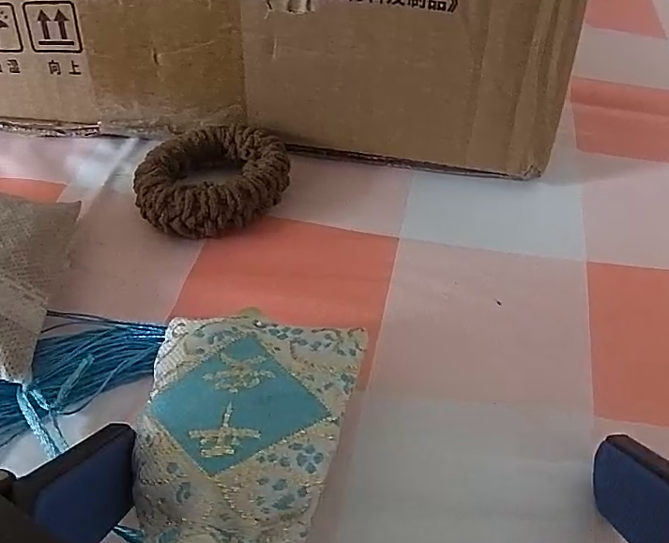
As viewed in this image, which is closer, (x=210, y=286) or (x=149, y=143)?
(x=210, y=286)

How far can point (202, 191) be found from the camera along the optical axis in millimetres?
200

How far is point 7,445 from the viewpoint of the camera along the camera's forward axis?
0.152 m

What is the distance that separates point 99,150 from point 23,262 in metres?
0.083

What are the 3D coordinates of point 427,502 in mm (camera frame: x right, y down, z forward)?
(20, 50, 145)

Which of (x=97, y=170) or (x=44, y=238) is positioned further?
(x=97, y=170)

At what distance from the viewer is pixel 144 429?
12.8cm

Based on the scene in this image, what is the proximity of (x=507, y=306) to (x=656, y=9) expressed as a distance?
0.244 metres

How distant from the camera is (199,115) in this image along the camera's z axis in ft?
0.732

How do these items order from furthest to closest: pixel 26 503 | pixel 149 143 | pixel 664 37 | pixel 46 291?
pixel 664 37 > pixel 149 143 > pixel 46 291 > pixel 26 503

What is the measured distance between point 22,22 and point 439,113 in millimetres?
140

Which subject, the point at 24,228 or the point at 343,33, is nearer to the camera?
the point at 24,228

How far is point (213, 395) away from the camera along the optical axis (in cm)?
13.0

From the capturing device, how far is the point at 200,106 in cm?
22.1

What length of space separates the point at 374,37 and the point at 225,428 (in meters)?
0.121

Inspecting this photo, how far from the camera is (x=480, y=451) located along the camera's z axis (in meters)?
0.154

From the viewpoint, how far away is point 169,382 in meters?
0.133

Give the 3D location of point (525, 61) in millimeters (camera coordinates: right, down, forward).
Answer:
(54, -60, 187)

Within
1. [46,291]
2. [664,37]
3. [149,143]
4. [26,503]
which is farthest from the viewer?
[664,37]

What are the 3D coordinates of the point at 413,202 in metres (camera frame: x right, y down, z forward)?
(0.024, -0.022, 0.216)

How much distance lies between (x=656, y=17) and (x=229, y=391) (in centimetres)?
31.2

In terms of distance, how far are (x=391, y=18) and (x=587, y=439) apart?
0.123 metres

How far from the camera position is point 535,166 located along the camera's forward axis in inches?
8.40
